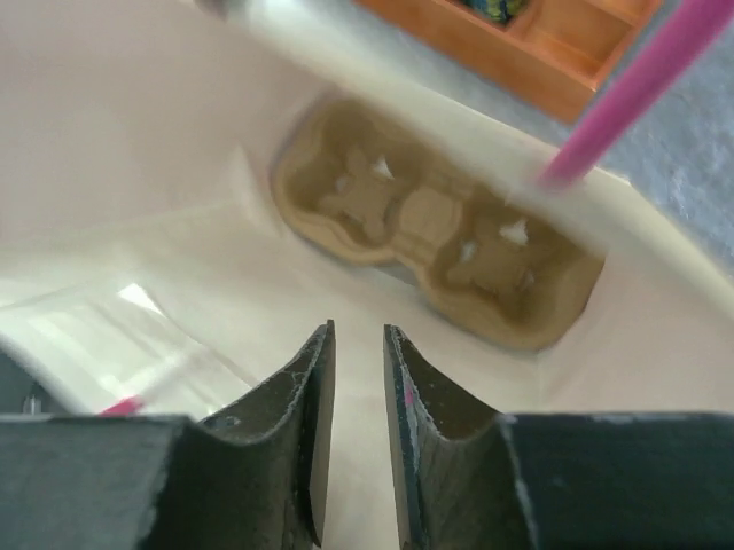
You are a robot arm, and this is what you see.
Prompt: What's the length of the vector from the spot at pixel <592, 32> to the spot at pixel <690, 433>? I need it in inches.
Response: Around 19.0 in.

Prompt: Say the depth of the spot at pixel <22, 405>. I need it in inches.
Response: 11.6 in, roughly.

Prompt: Of the spot at pixel <592, 32> and the spot at pixel <406, 385>, which one is farther from the camera?
Response: I'd go with the spot at pixel <592, 32>.

Prompt: Using depth, how far is the spot at pixel <376, 363> from the spot at pixel <643, 37>? I need it in inches.
Response: About 16.9 in, straight-line.

